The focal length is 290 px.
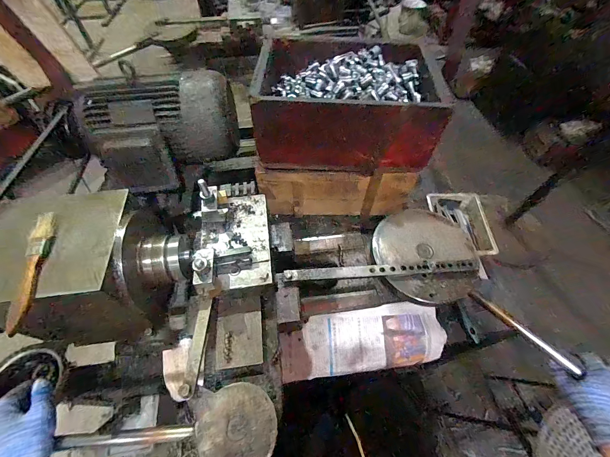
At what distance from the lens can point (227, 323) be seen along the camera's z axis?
0.436 m

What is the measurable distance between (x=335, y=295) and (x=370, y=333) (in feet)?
0.437

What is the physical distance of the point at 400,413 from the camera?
582mm

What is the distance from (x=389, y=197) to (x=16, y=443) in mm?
718

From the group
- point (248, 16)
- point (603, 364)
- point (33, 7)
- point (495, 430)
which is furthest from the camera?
point (248, 16)

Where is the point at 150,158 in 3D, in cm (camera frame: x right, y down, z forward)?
(-30.2, -13.7, 55.7)

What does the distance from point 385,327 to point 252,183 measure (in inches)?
15.20

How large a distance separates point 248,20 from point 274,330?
100.7 cm

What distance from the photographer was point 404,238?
0.536 m

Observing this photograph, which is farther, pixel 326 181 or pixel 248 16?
pixel 248 16

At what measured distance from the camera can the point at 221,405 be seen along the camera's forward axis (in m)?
0.368

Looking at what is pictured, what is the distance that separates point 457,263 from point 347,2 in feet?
3.455

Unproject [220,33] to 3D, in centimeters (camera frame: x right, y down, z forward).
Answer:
(-31.6, -72.8, 106.7)

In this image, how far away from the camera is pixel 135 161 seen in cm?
54.4

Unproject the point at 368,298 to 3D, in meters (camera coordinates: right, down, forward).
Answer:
(0.109, 0.122, 0.492)

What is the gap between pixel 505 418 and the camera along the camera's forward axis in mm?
540

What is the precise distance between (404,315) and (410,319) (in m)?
0.014

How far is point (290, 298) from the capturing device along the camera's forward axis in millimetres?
476

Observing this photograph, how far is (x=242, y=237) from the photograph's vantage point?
0.475m

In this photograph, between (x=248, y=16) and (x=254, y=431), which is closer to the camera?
(x=254, y=431)

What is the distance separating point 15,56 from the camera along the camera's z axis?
698 mm

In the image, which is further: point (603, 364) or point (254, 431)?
point (603, 364)

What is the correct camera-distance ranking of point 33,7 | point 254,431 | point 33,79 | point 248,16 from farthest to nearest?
1. point 248,16
2. point 33,79
3. point 33,7
4. point 254,431
